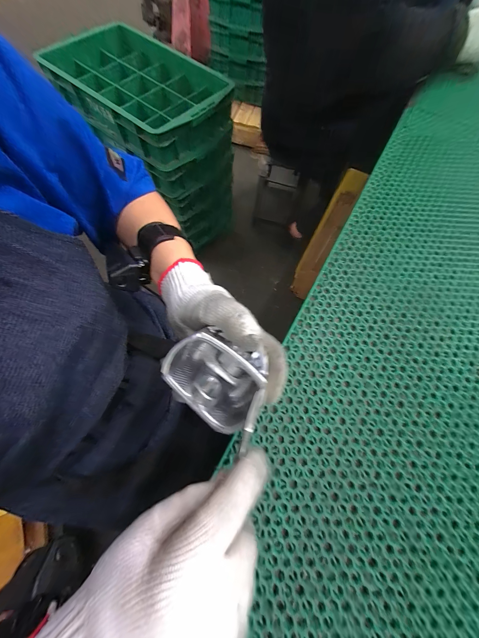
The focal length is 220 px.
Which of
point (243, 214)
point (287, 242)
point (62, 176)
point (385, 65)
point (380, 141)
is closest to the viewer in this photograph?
point (62, 176)

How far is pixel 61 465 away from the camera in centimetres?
24.9

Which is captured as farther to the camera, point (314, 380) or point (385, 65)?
point (385, 65)

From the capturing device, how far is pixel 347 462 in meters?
0.24

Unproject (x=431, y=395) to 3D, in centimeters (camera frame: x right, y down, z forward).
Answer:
(23.0, 9.1, 26.9)

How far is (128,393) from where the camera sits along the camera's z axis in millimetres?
305

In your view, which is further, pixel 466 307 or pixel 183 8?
pixel 183 8

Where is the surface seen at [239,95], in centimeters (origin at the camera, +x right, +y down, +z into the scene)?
(-0.1, -120.8, 121.1)

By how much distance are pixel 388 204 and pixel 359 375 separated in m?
0.29

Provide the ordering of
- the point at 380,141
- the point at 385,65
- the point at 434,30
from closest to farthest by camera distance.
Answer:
the point at 434,30 → the point at 385,65 → the point at 380,141

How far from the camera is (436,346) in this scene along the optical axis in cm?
28.8

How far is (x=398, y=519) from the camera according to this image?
8.96 inches

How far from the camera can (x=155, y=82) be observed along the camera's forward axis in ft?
2.13

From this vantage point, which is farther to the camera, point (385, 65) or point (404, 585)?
point (385, 65)

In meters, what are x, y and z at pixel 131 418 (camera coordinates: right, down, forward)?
(-0.149, 0.138, 0.310)

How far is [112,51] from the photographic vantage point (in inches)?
27.74

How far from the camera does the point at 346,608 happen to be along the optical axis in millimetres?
205

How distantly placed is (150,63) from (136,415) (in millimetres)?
1014

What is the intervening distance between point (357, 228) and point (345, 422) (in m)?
0.28

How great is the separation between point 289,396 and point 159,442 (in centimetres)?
24.9

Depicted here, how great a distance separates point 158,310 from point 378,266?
1.273 ft

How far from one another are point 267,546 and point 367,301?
302 millimetres

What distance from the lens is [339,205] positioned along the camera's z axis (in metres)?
0.75
